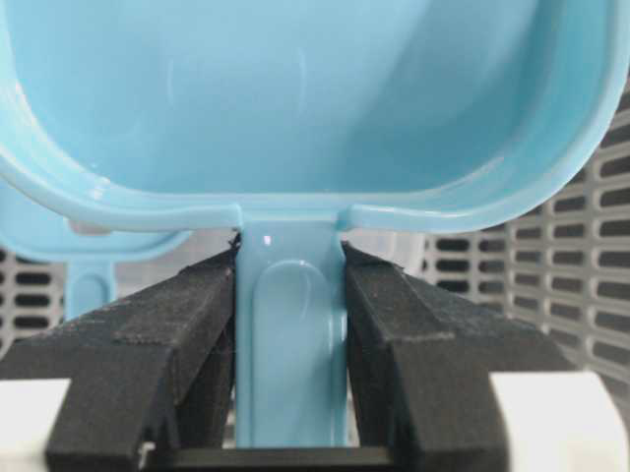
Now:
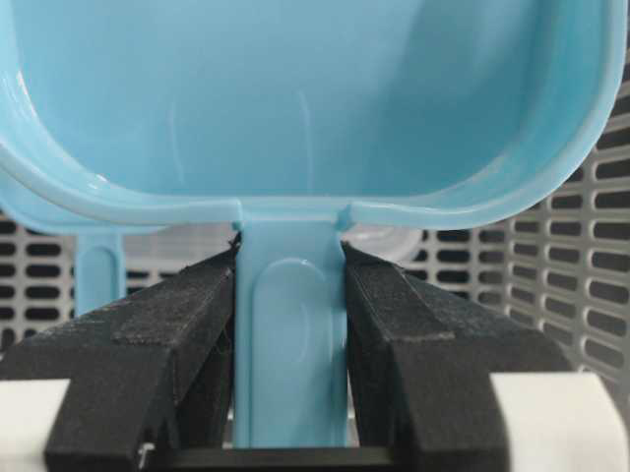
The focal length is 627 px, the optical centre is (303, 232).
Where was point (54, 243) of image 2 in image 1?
[44, 272]
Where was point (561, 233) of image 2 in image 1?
[565, 236]
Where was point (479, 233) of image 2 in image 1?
[478, 243]
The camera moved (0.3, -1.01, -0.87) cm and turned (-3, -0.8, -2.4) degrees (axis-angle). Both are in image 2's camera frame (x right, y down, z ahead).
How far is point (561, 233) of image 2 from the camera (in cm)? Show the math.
Same point in image 1: (565, 236)
Lens distortion: small
Without the rotation = (565, 236) rotated by (3, 0.8, 2.4) degrees = (576, 214)
Parallax in y = 214 - 233 = -19 px
Pixels from centre = 214 - 232 = -18 px
Depth = (focal length * move down - pixels from centre * move ahead) / parallax = (627 * (-1.01) - (-18) * (-0.87)) / (-19) = (-633.27 - 15.66) / (-19) = -648.93 / (-19) = 34.2 cm
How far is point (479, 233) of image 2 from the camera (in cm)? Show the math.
Same point in image 1: (478, 243)
Lens distortion: small
Without the rotation = (478, 243) rotated by (3, 0.8, 2.4) degrees = (488, 218)
Parallax in y = 218 - 233 = -15 px
Pixels from centre = 218 - 232 = -14 px
Depth = (focal length * move down - pixels from centre * move ahead) / parallax = (627 * (-1.01) - (-14) * (-0.87)) / (-15) = (-633.27 - 12.18) / (-15) = -645.45 / (-15) = 43.0 cm
